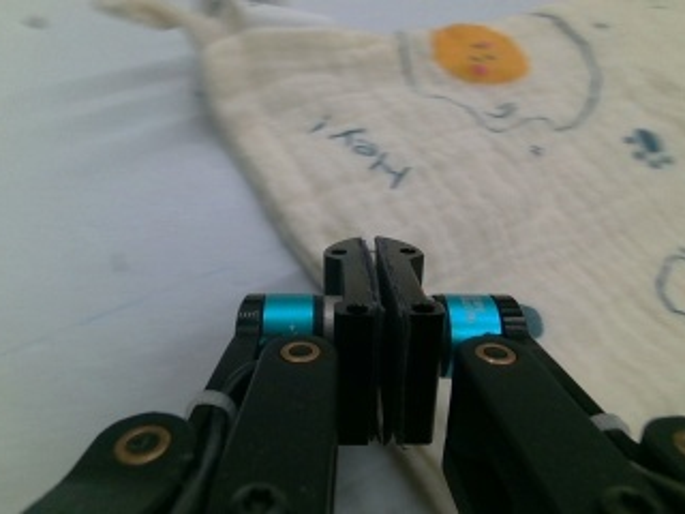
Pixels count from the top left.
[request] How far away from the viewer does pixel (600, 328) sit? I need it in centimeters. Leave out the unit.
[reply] 12.1
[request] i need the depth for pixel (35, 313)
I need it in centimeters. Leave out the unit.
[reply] 9.9
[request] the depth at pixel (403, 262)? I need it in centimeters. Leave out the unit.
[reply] 9.2
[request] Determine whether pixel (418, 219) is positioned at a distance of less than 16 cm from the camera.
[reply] yes
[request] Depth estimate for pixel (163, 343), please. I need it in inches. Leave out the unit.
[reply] 4.0
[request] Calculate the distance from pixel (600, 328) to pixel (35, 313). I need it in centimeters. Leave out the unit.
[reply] 13.6
